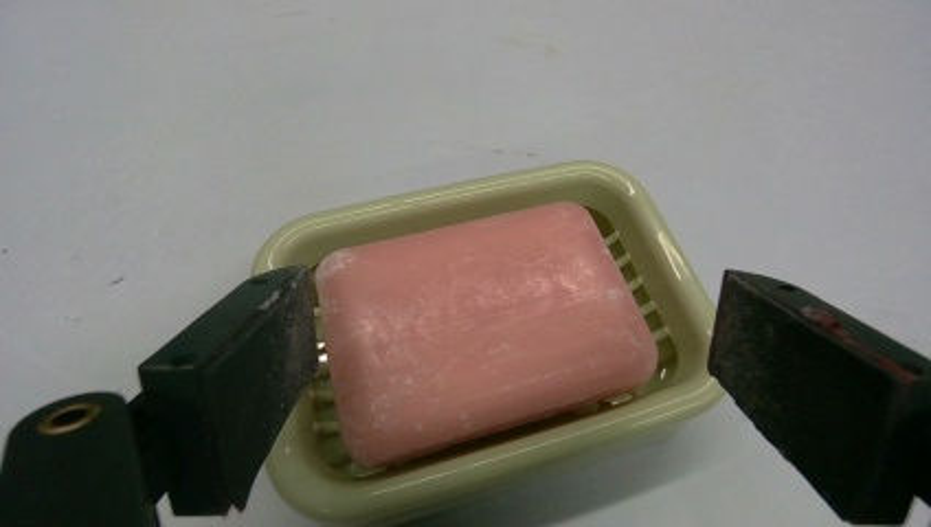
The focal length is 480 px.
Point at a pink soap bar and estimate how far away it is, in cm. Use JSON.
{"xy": [486, 330], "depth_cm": 11.2}
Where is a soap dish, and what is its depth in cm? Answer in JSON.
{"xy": [341, 492], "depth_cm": 10.5}
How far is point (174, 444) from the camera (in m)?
0.062
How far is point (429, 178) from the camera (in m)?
0.191
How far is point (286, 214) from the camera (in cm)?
18.0
